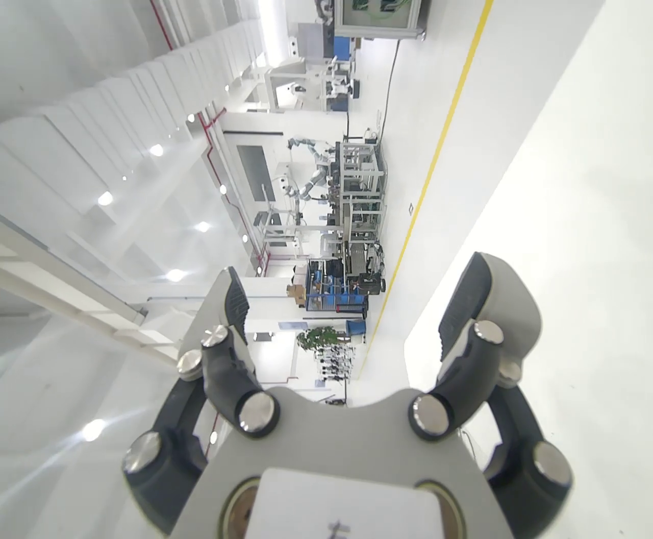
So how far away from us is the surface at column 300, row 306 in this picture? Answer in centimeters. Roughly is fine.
approx. 604 cm
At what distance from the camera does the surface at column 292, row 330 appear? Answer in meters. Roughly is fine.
approx. 6.21 m
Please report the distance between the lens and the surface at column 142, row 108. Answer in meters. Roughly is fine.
approx. 3.33 m
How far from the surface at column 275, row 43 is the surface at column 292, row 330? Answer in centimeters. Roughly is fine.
approx. 717 cm
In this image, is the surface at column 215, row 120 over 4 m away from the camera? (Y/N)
Y
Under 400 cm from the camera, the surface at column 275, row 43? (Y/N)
N
